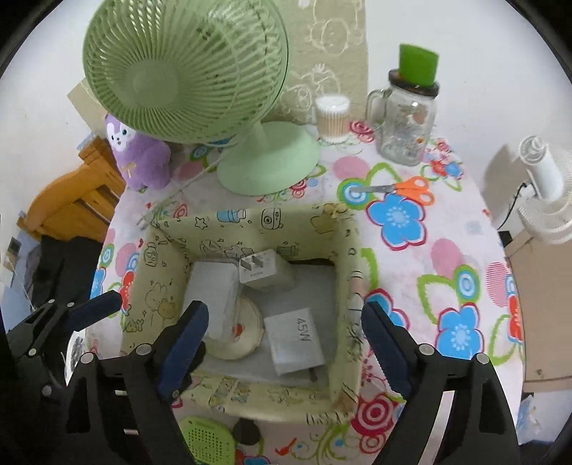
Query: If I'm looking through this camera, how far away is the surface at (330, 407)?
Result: Estimated at 0.114 m.
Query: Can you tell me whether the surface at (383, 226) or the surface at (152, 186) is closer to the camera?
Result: The closer one is the surface at (383, 226).
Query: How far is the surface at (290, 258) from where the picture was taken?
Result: It's 0.228 m away.
